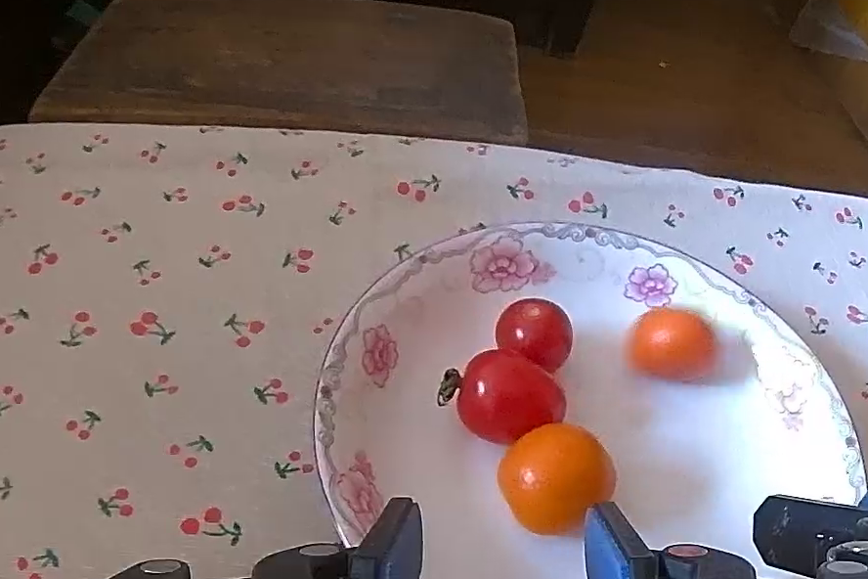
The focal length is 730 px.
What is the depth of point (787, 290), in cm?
33.9
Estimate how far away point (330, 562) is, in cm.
10.2
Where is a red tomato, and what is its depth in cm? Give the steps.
Pixel: (535, 330)
Edge pixels: (501, 314), (571, 346)
Size in the image = sqrt((571 - 501)^2 + (346 - 314)^2) = 77 px
Actual size: about 2.7 cm
Distance from the camera = focal length * actual size / size in the image = 730 * 2.7 / 77 = 25.6 cm
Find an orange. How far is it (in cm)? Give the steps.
Pixel: (556, 471)
Edge pixels: (511, 509), (600, 445)
Size in the image = sqrt((600 - 511)^2 + (509 - 445)^2) = 110 px
Actual size: about 3.3 cm
Distance from the camera = focal length * actual size / size in the image = 730 * 3.3 / 110 = 21.9 cm
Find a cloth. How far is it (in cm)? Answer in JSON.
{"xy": [57, 378], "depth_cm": 22.9}
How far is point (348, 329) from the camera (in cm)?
23.1
